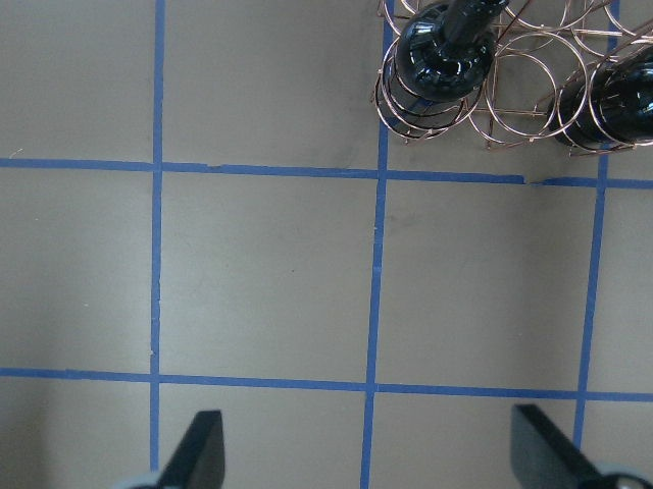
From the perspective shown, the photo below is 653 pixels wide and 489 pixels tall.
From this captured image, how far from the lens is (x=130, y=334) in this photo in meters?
0.532

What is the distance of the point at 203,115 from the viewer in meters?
0.508

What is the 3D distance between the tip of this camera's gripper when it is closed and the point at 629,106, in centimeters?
33.5

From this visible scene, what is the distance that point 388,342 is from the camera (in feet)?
1.736

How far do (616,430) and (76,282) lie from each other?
2.083 ft

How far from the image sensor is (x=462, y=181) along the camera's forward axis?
512 millimetres

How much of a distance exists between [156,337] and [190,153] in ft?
0.690

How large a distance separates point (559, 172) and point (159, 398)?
20.16 inches

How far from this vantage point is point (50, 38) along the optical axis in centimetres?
50.2

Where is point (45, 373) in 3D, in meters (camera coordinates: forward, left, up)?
(0.538, 0.329, -0.152)

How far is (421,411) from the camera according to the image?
0.536 metres

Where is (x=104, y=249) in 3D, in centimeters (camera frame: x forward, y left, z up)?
(52.3, 25.3, -0.9)

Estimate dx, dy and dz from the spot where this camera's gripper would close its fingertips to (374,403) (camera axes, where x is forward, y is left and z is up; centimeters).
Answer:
(37.6, -3.7, -12.5)

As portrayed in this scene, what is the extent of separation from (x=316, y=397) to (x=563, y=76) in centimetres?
44.2

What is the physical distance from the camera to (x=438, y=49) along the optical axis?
32.3cm

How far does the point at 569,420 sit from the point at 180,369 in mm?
447

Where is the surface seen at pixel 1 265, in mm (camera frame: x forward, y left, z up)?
(526, 372, -27)

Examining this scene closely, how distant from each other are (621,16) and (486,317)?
35.1 centimetres

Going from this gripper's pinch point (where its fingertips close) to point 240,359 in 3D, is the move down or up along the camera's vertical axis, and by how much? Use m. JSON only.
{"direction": "down", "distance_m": 0.073}

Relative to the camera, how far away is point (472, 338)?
0.527 metres

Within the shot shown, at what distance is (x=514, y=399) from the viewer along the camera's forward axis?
534 mm

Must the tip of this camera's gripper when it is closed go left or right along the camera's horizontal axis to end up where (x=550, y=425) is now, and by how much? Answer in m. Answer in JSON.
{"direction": "right", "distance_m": 0.050}

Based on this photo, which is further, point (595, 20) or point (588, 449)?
point (588, 449)
